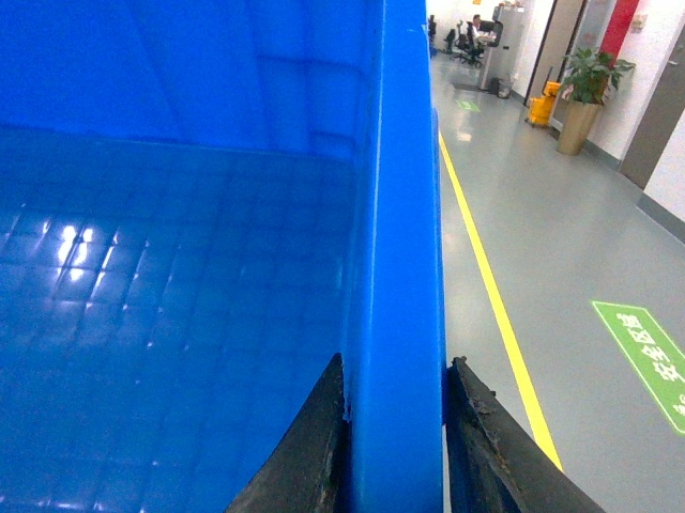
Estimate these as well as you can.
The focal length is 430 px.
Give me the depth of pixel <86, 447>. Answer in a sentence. The depth is 21.1 cm.
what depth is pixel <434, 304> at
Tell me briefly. About 8.3 cm.
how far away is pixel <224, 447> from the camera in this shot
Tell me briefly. Maybe 21.1 cm.
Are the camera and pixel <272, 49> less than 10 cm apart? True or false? false
